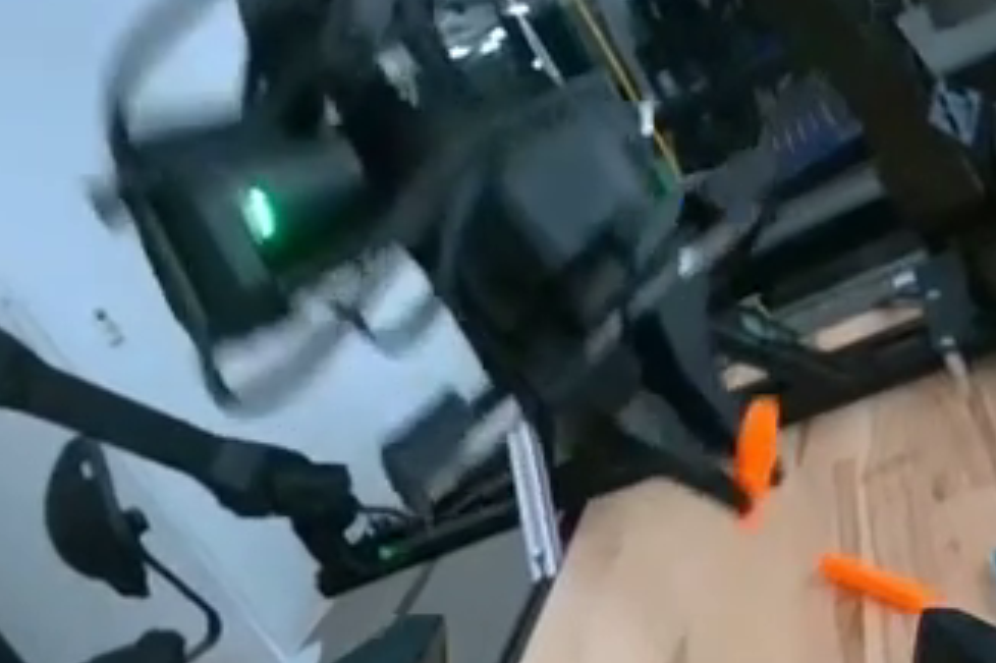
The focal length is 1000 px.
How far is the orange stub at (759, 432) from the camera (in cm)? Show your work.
Physical size ≈ 3.6 cm
Edges: (759, 395), (759, 499)
Size in the image = 499 - 395 = 104 px
Depth = focal length * physical size / size in the image = 1000 * 3.6 / 104 = 34.6 cm
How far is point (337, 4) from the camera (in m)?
0.329
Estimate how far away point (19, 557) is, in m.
2.608
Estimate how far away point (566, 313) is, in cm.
33.6
